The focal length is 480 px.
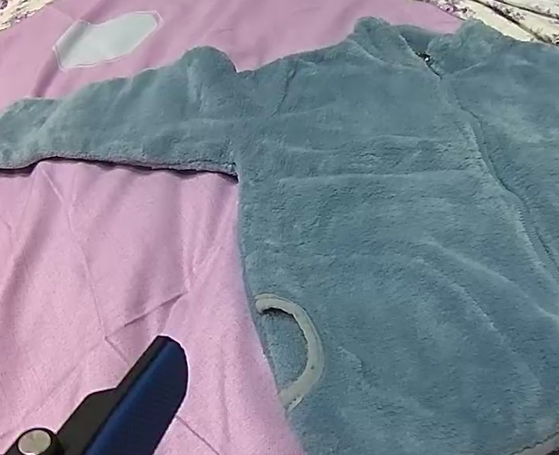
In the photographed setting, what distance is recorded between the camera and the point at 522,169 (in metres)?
0.299

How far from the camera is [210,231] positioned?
0.306 meters

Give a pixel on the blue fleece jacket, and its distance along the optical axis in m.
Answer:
(468, 227), 0.259 m

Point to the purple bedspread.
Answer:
(94, 258)

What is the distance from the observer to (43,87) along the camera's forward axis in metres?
0.504

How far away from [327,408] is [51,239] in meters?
0.198

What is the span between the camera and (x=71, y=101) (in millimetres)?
379

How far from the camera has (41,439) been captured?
74mm

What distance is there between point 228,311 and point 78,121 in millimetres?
204

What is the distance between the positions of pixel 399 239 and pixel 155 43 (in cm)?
42.9

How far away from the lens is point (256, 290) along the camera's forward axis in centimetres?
25.2

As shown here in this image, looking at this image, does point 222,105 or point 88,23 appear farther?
point 88,23

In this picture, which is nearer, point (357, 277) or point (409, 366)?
point (409, 366)

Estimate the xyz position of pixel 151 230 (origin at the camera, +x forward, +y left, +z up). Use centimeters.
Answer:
(29.4, 8.0, -0.2)

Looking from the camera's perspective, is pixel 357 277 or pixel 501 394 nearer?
pixel 501 394

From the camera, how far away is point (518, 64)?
41.2 cm

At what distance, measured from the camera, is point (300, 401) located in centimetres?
19.2

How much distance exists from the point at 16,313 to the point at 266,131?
0.214m

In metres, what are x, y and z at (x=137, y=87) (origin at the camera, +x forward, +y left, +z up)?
(0.394, 0.127, 0.117)
